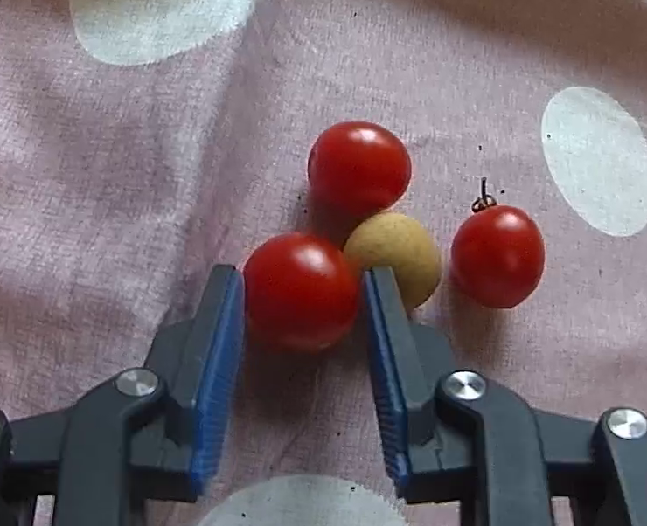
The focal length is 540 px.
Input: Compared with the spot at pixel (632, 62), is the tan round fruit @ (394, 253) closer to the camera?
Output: yes
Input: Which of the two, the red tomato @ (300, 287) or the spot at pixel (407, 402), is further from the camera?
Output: the red tomato @ (300, 287)
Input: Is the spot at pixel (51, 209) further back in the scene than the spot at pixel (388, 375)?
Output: yes
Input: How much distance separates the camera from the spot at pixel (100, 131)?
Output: approximately 0.12 m
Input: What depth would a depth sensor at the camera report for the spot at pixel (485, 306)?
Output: approximately 0.15 m
